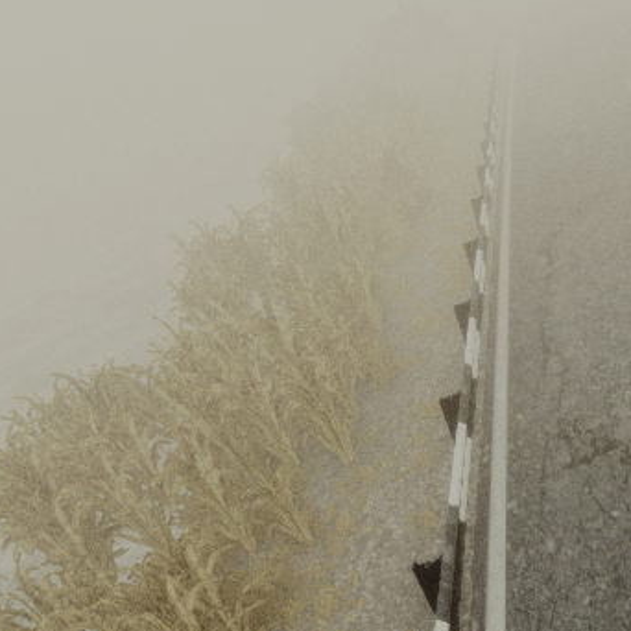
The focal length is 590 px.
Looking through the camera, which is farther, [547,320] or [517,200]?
[517,200]

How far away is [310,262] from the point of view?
1265 cm

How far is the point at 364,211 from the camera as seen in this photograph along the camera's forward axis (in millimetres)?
13087

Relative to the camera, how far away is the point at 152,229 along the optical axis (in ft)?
84.4

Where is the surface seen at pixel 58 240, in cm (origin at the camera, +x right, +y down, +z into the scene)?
(-1199, -355, 3150)

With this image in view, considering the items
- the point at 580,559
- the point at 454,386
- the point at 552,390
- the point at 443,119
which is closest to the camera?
the point at 580,559

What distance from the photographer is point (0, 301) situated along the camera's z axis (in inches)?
957

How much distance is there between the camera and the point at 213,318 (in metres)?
10.1

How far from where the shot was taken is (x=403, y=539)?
5.96 metres

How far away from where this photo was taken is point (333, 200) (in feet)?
41.0

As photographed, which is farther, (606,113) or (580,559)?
(606,113)

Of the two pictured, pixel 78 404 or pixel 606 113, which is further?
pixel 606 113

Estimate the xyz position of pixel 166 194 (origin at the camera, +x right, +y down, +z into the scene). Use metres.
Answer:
(-7.10, -6.03, 31.85)

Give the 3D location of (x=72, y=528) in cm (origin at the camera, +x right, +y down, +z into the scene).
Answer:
(-263, 240, 718)

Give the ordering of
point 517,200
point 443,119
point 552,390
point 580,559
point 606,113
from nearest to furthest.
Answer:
1. point 580,559
2. point 552,390
3. point 517,200
4. point 606,113
5. point 443,119

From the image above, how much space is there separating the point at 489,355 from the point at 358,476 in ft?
8.35

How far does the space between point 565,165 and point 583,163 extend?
1.53ft

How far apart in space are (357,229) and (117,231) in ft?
58.3

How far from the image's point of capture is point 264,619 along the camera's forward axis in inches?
230
